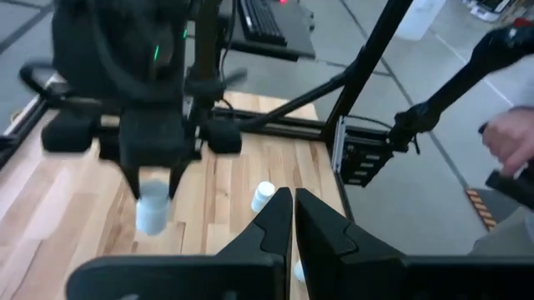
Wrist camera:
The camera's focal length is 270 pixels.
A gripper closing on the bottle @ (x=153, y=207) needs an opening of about 0.040 m.
